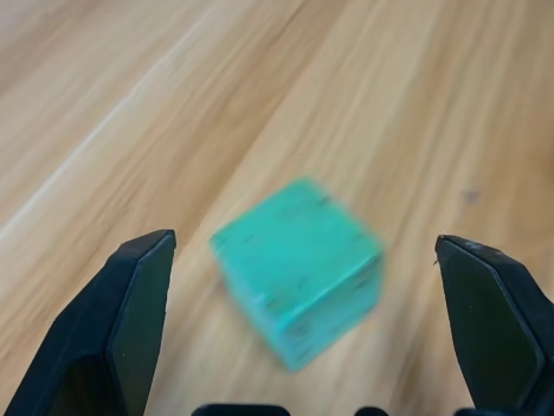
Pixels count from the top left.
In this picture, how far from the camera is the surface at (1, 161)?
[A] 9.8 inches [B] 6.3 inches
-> A
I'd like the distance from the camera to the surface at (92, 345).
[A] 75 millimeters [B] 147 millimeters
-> A
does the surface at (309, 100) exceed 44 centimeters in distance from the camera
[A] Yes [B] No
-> B
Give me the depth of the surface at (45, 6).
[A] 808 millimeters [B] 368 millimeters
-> B
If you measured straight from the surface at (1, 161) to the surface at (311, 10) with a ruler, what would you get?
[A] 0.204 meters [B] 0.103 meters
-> A
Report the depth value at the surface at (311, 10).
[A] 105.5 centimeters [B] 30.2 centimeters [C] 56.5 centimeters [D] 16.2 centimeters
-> B
